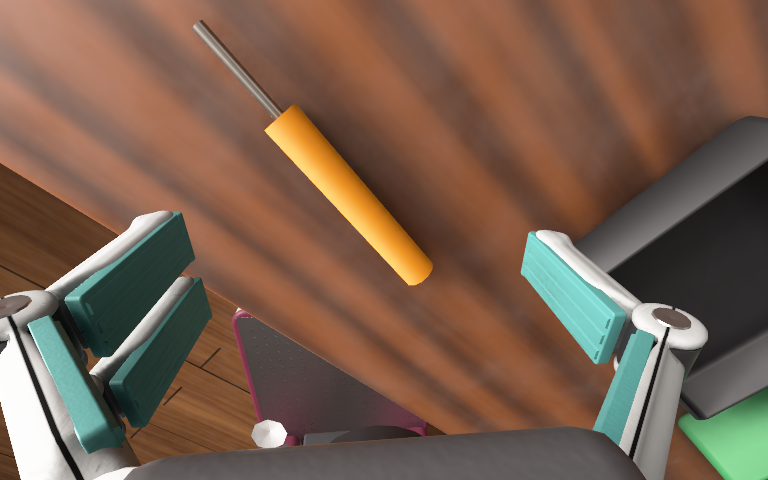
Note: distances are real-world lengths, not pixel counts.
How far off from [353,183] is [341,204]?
0.012 metres

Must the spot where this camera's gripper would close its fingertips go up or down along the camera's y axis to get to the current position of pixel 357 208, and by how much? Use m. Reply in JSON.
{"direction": "up", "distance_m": 0.023}

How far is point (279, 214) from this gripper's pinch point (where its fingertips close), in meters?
0.090

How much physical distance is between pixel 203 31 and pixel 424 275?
156mm

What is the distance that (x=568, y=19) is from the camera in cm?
16.6

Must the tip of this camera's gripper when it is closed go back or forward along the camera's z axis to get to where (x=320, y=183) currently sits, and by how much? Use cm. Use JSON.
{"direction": "forward", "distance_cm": 4.3}

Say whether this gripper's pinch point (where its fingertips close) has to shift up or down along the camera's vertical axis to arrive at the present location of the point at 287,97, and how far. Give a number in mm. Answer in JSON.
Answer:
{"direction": "up", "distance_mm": 77}

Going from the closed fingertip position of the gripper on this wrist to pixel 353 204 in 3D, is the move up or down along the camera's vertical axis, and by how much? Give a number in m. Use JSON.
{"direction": "up", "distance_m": 0.025}

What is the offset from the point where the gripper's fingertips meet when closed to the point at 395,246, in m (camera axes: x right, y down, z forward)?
(0.013, -0.004, 0.062)

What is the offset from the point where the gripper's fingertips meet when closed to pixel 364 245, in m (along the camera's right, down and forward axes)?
(-0.005, -0.004, 0.082)

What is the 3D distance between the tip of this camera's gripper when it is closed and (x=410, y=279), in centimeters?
7.8

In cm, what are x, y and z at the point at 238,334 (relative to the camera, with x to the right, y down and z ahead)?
(-38.0, 24.7, 92.9)

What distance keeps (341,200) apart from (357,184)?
0.038ft

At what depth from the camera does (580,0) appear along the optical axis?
16.3 centimetres

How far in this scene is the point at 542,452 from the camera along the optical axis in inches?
0.82

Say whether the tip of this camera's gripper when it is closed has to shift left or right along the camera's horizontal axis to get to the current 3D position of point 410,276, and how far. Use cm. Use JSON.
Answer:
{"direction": "right", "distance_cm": 2.2}

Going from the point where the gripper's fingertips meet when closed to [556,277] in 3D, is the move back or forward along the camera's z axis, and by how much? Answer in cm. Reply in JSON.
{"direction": "back", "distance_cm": 1.8}

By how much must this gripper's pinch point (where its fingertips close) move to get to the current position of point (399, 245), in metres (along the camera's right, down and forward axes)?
(0.015, -0.004, 0.062)

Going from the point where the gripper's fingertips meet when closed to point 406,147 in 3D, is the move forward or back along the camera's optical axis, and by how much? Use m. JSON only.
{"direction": "forward", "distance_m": 0.056}

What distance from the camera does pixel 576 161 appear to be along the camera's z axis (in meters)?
0.199
